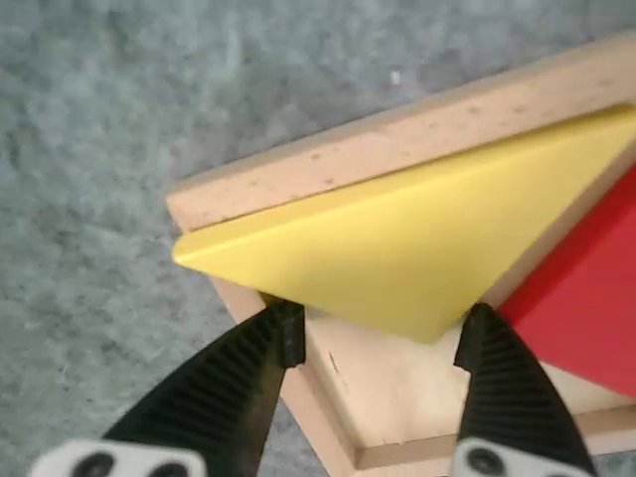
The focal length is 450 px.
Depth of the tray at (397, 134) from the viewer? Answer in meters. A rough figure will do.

Approximately 0.08 m

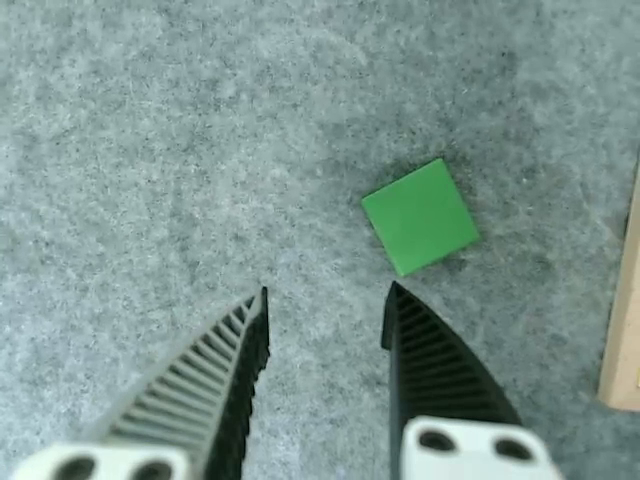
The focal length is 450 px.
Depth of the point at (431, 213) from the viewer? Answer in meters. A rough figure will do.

Approximately 0.18 m

